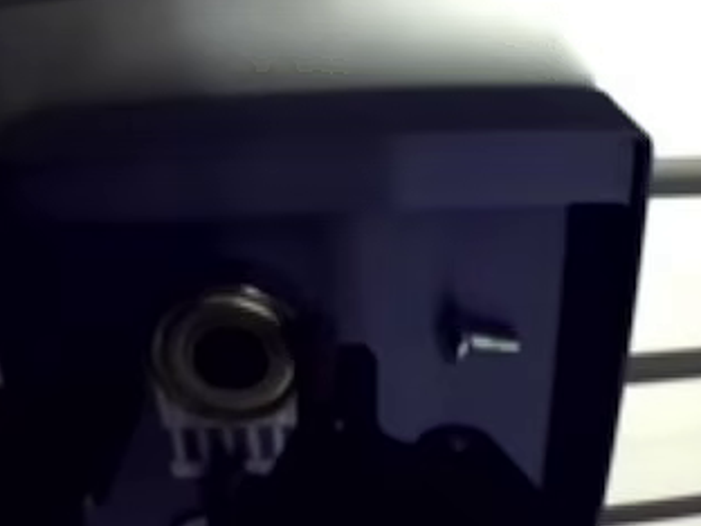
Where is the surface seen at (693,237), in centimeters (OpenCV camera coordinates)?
(7.8, -0.6, 18.6)

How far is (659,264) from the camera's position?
18.9 cm

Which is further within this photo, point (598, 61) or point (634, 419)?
point (634, 419)

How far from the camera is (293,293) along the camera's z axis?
0.182 meters

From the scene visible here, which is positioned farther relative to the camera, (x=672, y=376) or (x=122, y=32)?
(x=672, y=376)

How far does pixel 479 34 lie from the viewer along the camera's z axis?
0.541 feet

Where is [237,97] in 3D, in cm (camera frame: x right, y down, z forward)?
(-2.3, -3.3, 16.8)

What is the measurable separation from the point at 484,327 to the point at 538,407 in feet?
0.089

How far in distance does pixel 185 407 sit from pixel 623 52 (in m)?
0.118

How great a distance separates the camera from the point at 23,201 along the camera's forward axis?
0.147m

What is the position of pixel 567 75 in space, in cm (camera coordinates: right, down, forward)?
(4.4, -3.8, 16.9)

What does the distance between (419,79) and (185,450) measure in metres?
0.102

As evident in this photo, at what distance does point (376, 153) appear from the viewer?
14.4 centimetres

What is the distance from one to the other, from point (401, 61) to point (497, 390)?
7.8cm

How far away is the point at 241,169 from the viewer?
144 millimetres

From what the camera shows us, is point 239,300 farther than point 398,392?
No

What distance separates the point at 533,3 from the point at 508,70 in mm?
15

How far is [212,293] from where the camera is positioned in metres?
0.174

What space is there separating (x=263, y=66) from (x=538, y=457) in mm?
113

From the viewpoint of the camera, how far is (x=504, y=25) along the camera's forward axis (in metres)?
0.164

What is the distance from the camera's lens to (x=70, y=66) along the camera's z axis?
166 millimetres
